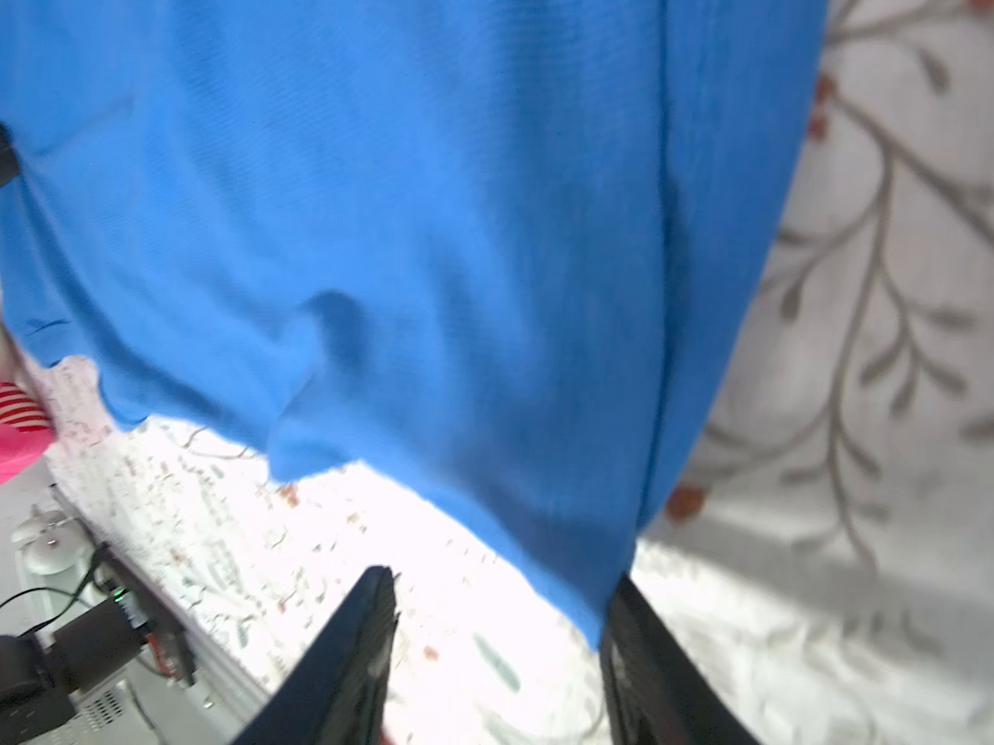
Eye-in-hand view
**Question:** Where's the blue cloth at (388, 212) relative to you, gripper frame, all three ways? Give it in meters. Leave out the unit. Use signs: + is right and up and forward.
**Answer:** [-0.023, +0.068, +0.041]

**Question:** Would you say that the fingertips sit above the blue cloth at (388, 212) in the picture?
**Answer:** no

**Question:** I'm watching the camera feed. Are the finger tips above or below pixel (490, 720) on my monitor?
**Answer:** above

